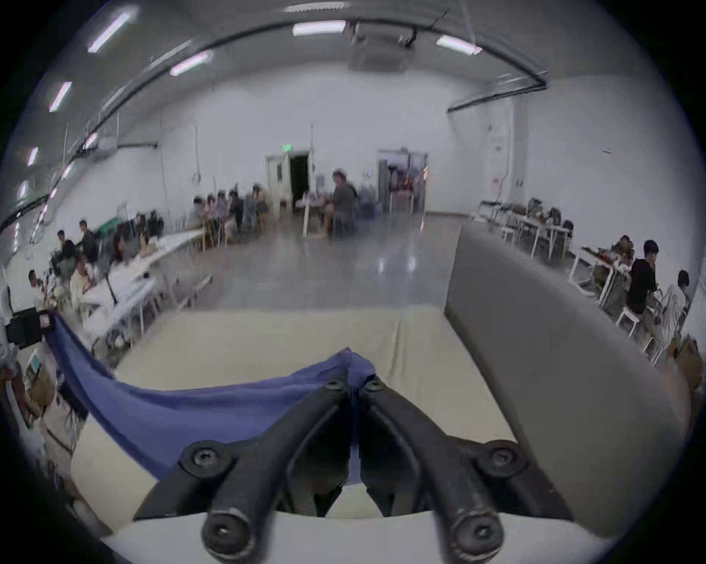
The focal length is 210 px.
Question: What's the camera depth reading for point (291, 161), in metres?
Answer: Roughly 5.59 m.

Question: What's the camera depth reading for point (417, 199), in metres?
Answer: Roughly 6.39 m.

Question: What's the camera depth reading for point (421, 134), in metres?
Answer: Roughly 5.32 m.

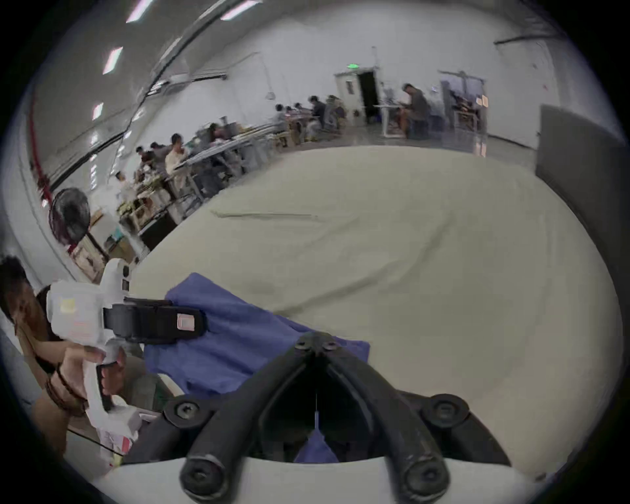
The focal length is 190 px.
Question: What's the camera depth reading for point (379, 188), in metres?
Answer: Roughly 0.58 m.

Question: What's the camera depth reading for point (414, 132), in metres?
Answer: Roughly 3.29 m.

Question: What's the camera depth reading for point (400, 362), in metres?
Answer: Roughly 0.21 m.

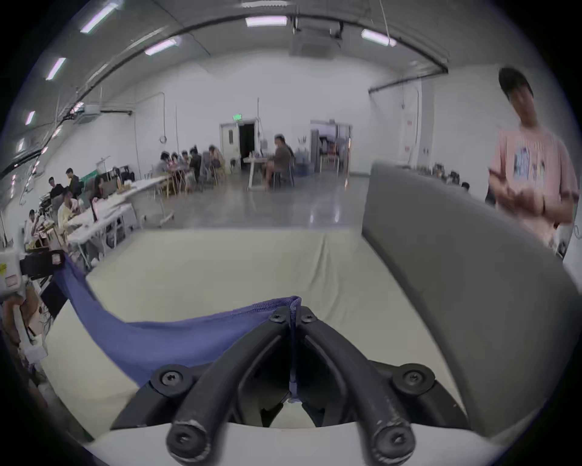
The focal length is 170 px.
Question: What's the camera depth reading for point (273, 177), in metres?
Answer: Roughly 4.15 m.

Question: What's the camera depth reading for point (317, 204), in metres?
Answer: Roughly 3.48 m.

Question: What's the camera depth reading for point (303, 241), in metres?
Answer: Roughly 1.13 m.

